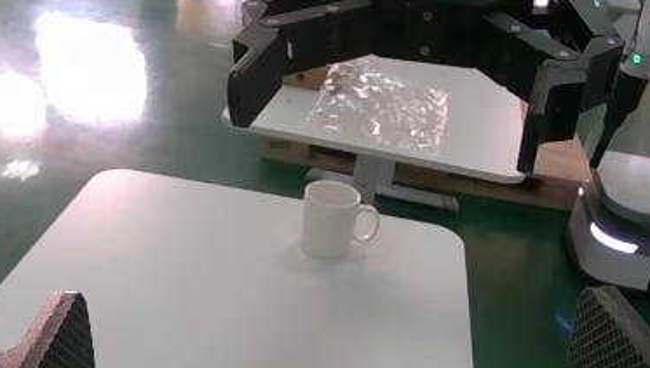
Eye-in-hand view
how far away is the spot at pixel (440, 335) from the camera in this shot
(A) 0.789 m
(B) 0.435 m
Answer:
(A) 0.789 m
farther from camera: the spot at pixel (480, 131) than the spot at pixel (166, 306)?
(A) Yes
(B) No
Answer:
(A) Yes
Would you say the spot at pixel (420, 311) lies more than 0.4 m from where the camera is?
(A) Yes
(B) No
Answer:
(A) Yes
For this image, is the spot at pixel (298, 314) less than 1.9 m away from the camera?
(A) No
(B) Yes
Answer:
(B) Yes
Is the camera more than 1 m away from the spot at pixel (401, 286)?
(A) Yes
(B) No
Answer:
(B) No
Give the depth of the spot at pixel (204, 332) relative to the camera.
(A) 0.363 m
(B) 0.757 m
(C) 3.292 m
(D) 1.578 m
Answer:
(B) 0.757 m
